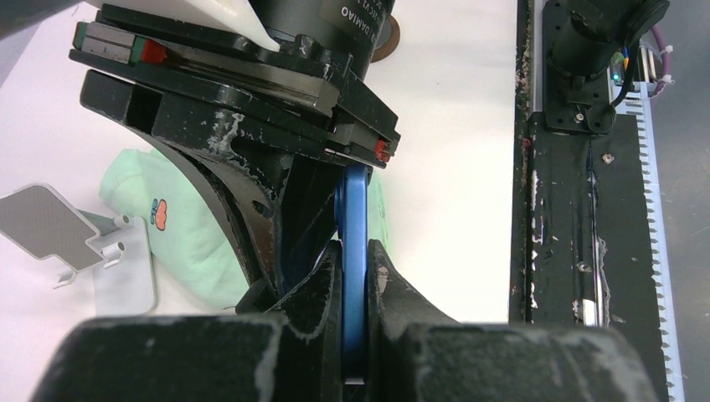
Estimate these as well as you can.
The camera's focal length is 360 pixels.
Question: Could you check if the surface at [676, 215] is closer to the camera than 20 cm?
Answer: No.

Question: Please report the distance between the lens and the surface at [64, 79].
Answer: About 50.2 cm.

Question: Which of the two, the surface at [207, 64] or the surface at [351, 185], is further from the camera?
Answer: The surface at [351, 185].

Question: Find the distance between the surface at [408, 210] and the camera.
Answer: About 39.3 cm.

Question: At what distance from the camera does the surface at [175, 202] appear?
Answer: About 35.7 cm.

